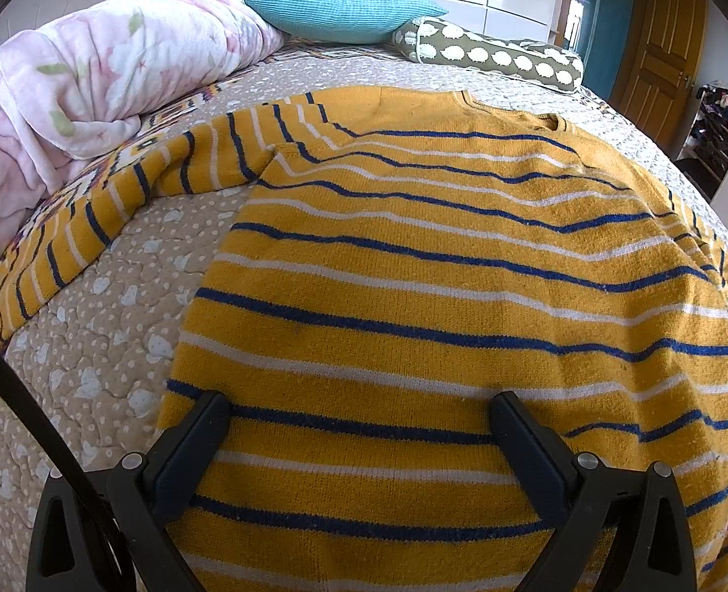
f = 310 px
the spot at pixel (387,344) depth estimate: 11.0 cm.
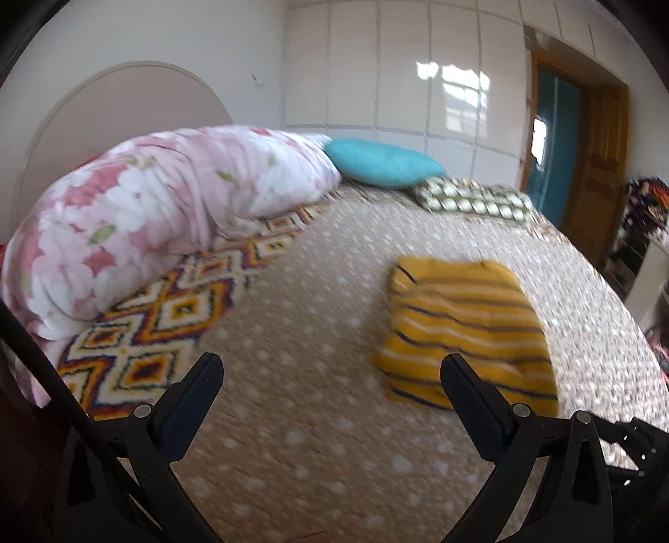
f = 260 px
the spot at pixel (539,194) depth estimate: 230.4 cm.
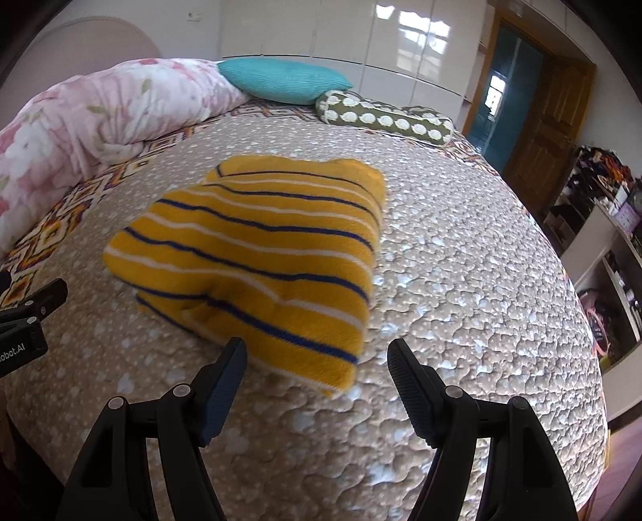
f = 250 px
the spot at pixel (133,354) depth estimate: 15.0 cm.
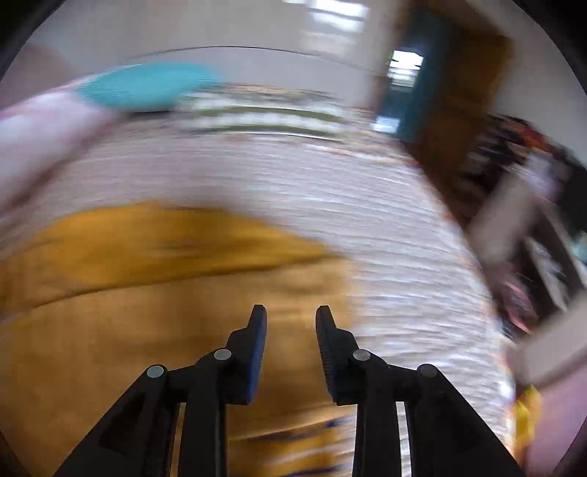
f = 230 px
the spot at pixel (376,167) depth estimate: 47.7 cm.
